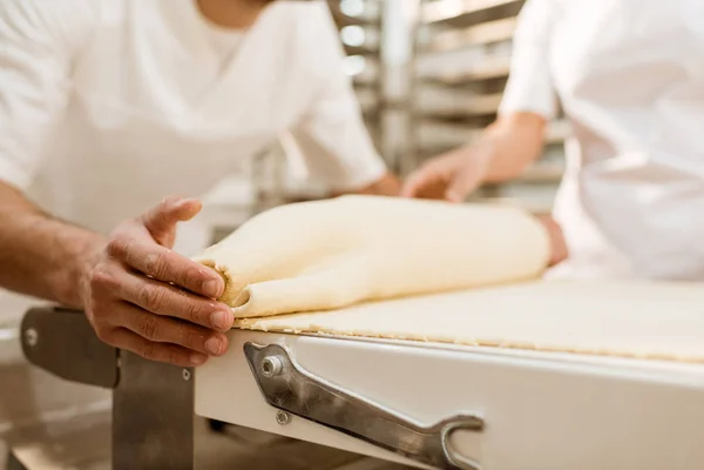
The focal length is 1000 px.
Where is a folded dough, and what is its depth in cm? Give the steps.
Position in the image: (371, 253)
Endpoints: (198, 260), (547, 239)
Apparent span = √((547 − 198)² + (260 − 239)²) = 350 px
Real span ≈ 32.0 cm
Depth = focal length × real span ÷ apparent span = 1000 × 32.0 ÷ 350 = 91.4 cm
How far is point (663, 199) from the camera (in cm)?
120.3
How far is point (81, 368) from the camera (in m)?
0.903
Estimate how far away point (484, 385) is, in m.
0.652
